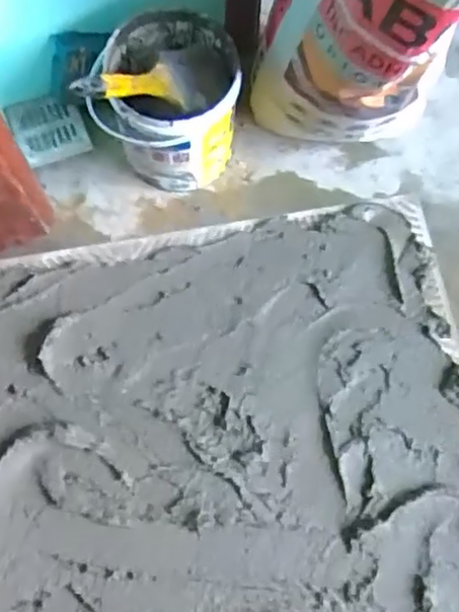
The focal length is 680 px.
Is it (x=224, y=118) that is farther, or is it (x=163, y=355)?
(x=224, y=118)

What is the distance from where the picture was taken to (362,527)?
58.7cm

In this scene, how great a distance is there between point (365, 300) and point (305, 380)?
98mm

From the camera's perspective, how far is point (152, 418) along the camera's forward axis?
24.32 inches

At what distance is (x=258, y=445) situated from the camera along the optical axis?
1.989 feet

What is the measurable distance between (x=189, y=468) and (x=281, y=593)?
12.9 cm

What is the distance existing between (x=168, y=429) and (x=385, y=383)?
20.3 cm

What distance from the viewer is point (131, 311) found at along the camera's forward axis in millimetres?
643

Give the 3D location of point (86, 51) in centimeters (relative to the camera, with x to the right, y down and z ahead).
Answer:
(-20.1, -35.9, 94.7)

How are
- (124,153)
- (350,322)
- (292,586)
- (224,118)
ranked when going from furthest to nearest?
(124,153) > (224,118) > (350,322) > (292,586)

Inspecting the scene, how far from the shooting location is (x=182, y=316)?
2.104 feet

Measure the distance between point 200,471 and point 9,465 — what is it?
166 millimetres

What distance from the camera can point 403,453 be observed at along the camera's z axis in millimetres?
606

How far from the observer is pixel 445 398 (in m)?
0.62

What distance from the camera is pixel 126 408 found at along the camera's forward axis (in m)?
0.62

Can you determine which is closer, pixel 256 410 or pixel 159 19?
pixel 256 410

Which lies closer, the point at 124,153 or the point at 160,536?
the point at 160,536

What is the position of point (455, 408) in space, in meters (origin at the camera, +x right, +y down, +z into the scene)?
(0.206, 0.094, 0.616)

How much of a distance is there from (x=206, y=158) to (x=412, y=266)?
40.8 cm

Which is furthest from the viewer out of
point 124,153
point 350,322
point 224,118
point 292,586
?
point 124,153

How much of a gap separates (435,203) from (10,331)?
2.154 feet

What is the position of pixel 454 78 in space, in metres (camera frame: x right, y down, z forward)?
(0.356, -0.360, 1.058)

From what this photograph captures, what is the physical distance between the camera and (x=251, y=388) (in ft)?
2.04
